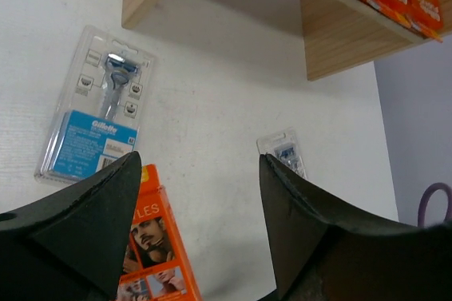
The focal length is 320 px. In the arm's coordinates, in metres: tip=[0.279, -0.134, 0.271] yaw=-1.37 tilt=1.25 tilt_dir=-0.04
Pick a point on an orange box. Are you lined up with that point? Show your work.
Orange box: at (157, 279)
Going straight down, the gripper lands at: (74, 188)
Gap right in the image ≈ 0.053 m
Gap up in the image ≈ -0.080 m
Image right, in the arm's axes = (cos(yaw), sin(yaw)) = (cos(-1.37), sin(-1.37)) = (0.199, -0.980)
Image up, in the arm's axes = (-sin(yaw), cos(yaw)) = (0.980, 0.199)
Move = gap right * image right + gap up * image up = 0.053 * (0.199, -0.980) + (-0.080) * (0.980, 0.199) = (-0.068, -0.068) m
Goal = tip + move = (0.279, -0.134) + (-0.068, -0.068) = (0.211, -0.202) m
Distance to move = sqrt((-0.068)^2 + (-0.068)^2) = 0.096 m
Lined up (within 0.02 m)? 0.096 >= 0.02, so no
